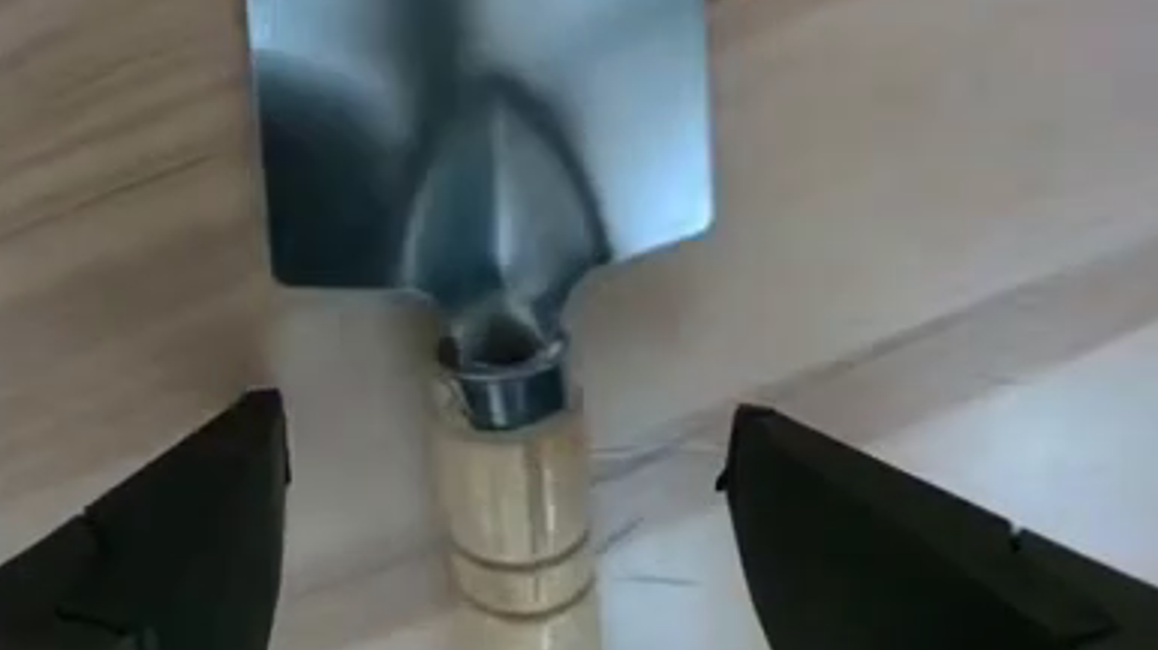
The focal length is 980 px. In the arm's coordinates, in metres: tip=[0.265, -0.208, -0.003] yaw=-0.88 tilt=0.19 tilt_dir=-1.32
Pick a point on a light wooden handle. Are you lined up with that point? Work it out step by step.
Light wooden handle: pixel (518, 609)
Spot straight below the gripper: (521, 424)
Error right in the image ≈ 0.000 m
Error up in the image ≈ -0.028 m
Image right, in the arm's axes = (cos(yaw), sin(yaw)) = (cos(-0.88), sin(-0.88)) = (0.637, -0.771)
Image up, in the arm's axes = (-sin(yaw), cos(yaw)) = (0.771, 0.637)
Move = error right * image right + error up * image up = 0.000 * (0.637, -0.771) + (-0.028) * (0.771, 0.637) = (-0.022, -0.018) m
New position = tip + move = (0.265, -0.208) + (-0.022, -0.018) = (0.243, -0.226) m
Length of the move = sqrt((-0.022)^2 + (-0.018)^2) = 0.028 m
Lined up (within 0.02 m)? 0.028 >= 0.02, so no
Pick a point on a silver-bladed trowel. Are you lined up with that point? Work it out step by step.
Silver-bladed trowel: pixel (485, 67)
Spot straight below the gripper: (521, 424)
Error right in the image ≈ -0.003 m
Error up in the image ≈ 0.040 m
Image right, in the arm's axes = (cos(yaw), sin(yaw)) = (cos(-0.88), sin(-0.88)) = (0.637, -0.771)
Image up, in the arm's axes = (-sin(yaw), cos(yaw)) = (0.771, 0.637)
Move = error right * image right + error up * image up = -0.003 * (0.637, -0.771) + 0.040 * (0.771, 0.637) = (0.029, 0.028) m
New position = tip + move = (0.265, -0.208) + (0.029, 0.028) = (0.294, -0.180) m
Length of the move = sqrt(0.029^2 + 0.028^2) = 0.040 m
Lined up (within 0.02 m)? 0.040 >= 0.02, so no
